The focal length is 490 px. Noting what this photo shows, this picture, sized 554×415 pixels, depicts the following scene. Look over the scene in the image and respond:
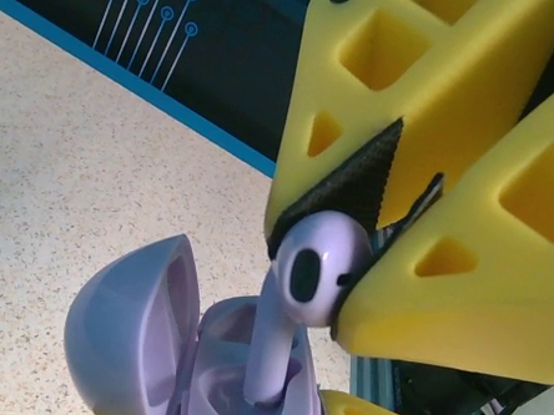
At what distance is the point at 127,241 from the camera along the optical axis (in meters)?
0.418

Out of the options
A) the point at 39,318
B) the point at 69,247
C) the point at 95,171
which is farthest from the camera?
the point at 95,171

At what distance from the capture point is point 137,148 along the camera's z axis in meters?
0.537

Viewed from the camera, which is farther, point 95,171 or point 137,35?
point 137,35

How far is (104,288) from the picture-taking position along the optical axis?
7.0cm

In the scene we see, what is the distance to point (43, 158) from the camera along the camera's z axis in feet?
1.435

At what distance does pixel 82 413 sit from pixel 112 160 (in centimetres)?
27.9

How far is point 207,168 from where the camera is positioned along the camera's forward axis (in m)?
0.586

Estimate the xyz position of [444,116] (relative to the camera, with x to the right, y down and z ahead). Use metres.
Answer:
(0.024, -0.013, 0.072)

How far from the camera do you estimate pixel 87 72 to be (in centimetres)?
60.3

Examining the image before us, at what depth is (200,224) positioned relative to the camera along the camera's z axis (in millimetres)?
494

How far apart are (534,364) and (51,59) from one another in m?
0.631

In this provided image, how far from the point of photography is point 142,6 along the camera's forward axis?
0.647 metres

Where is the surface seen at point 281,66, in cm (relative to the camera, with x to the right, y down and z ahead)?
(0.5, -18.6, 65.8)

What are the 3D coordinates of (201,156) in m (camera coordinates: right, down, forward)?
(-0.093, -0.062, 0.599)

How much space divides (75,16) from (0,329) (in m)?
0.511

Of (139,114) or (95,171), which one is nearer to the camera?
(95,171)

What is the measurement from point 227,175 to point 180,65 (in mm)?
188

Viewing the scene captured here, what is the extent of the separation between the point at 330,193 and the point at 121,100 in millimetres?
582

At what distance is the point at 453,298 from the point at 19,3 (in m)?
0.775

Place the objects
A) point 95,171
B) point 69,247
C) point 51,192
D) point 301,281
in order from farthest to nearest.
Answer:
1. point 95,171
2. point 51,192
3. point 69,247
4. point 301,281

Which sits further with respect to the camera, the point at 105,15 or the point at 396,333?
the point at 105,15

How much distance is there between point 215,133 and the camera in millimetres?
685
